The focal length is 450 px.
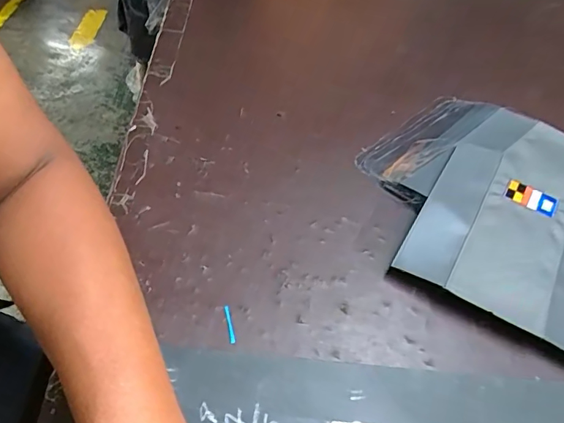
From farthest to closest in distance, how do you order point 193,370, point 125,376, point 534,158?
point 534,158, point 193,370, point 125,376

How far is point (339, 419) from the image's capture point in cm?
35.3

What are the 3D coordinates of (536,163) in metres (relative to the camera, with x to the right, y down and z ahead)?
(0.279, -0.053, 0.568)

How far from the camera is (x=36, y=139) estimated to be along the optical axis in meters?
0.28

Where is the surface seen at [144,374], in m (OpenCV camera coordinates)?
(-0.077, 0.091, 0.235)

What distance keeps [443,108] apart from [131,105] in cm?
147.9

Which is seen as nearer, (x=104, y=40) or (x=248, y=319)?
(x=248, y=319)

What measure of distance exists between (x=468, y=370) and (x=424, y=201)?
0.18 meters

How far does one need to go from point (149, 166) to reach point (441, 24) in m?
0.84

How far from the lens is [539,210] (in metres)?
0.52

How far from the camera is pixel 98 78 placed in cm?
197.3

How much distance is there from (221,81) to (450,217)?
0.93 m

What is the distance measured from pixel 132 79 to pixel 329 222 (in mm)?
1397

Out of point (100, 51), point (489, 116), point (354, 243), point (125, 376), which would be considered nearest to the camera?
point (125, 376)

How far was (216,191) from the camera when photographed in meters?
0.49

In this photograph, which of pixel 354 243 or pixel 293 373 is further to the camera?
pixel 354 243

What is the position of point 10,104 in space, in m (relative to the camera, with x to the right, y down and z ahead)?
(-0.171, -0.067, 0.258)

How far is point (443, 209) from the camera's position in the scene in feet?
1.65

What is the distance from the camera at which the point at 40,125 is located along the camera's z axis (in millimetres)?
290

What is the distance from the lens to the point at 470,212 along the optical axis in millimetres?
500

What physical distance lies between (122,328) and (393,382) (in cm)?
23.5

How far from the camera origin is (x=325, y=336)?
398 millimetres

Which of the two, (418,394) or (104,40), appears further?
(104,40)
